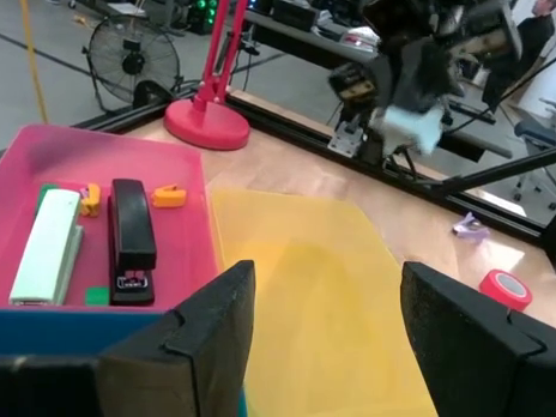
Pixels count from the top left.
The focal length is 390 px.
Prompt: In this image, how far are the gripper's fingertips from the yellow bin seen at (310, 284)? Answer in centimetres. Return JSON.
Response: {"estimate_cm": 33.4}

